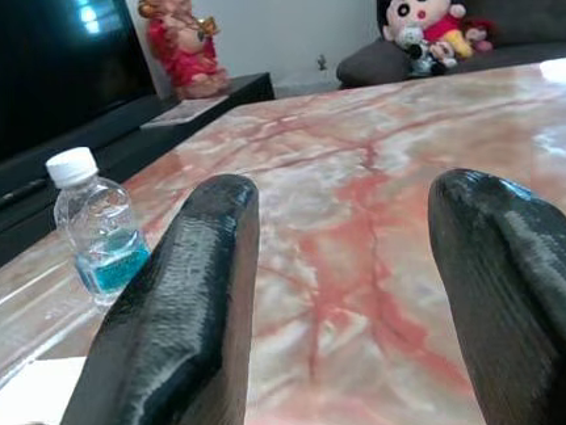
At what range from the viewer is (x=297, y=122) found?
2.677 feet

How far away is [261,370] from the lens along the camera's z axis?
32.3 cm

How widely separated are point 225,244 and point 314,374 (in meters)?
0.259

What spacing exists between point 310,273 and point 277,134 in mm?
407

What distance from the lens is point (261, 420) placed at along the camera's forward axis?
0.287 meters

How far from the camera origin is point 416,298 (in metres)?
0.352

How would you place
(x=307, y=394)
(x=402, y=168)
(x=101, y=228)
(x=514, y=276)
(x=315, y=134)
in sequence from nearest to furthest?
1. (x=514, y=276)
2. (x=307, y=394)
3. (x=101, y=228)
4. (x=402, y=168)
5. (x=315, y=134)

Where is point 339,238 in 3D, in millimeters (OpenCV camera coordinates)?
(47, 22, 451)

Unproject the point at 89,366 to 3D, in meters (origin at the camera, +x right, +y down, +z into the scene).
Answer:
(-0.022, 0.017, 0.059)

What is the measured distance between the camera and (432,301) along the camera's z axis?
345mm

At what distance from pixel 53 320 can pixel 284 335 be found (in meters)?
0.212

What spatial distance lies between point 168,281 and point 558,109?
63.8cm

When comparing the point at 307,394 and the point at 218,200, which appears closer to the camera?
the point at 218,200

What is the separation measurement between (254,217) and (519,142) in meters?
0.518

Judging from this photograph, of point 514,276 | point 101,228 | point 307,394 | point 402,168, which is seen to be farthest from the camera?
point 402,168

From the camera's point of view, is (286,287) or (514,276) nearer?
(514,276)

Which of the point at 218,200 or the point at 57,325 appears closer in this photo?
the point at 218,200

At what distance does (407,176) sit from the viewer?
533 millimetres

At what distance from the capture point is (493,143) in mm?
557

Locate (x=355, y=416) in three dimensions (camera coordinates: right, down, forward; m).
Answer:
(0.037, 0.106, 0.274)

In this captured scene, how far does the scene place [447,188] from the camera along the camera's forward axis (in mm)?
88

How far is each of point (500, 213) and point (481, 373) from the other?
2.5cm

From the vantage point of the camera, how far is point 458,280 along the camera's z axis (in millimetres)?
87
